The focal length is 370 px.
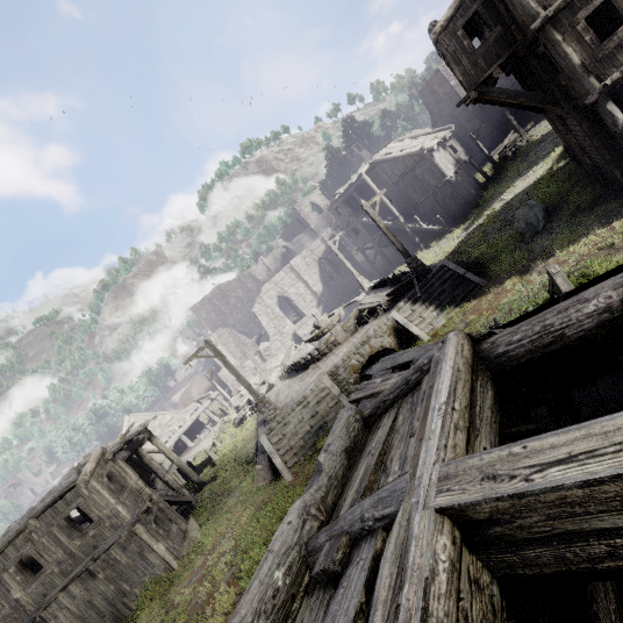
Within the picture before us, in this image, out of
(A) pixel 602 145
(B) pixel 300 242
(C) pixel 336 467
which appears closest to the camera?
(C) pixel 336 467

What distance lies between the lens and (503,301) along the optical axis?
13.4m

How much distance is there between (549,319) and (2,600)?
21233mm

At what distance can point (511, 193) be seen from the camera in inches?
998

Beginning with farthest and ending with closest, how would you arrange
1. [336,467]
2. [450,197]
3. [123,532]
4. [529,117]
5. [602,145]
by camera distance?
[529,117], [450,197], [123,532], [602,145], [336,467]

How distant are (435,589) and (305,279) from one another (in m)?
41.1

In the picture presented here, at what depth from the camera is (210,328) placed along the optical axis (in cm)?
6125

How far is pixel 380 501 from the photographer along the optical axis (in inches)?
133

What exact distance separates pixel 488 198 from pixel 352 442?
95.2 ft

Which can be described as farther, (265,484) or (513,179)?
(513,179)

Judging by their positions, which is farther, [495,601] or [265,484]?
[265,484]

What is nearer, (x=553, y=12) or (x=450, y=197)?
(x=553, y=12)

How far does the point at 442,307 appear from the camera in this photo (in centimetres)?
1657

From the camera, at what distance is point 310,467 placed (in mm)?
14524

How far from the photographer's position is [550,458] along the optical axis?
93.1 inches

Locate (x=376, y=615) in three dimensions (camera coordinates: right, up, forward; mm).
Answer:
(407, -1881, 2401)

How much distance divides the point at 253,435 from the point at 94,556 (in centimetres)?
1039

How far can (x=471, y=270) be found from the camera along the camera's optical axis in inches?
705

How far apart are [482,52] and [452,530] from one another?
54.2 ft

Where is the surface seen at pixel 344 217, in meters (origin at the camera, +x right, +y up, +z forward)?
(3.57, 10.03, 38.88)

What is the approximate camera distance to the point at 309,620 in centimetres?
346

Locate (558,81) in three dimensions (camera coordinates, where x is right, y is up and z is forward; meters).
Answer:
(8.74, 8.14, 12.41)

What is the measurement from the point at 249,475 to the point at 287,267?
2881cm
